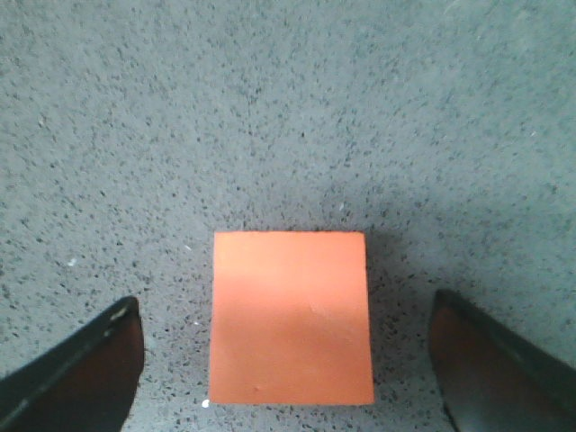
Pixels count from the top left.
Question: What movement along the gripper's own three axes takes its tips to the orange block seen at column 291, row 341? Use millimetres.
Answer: left by 1 mm; down by 33 mm; forward by 37 mm

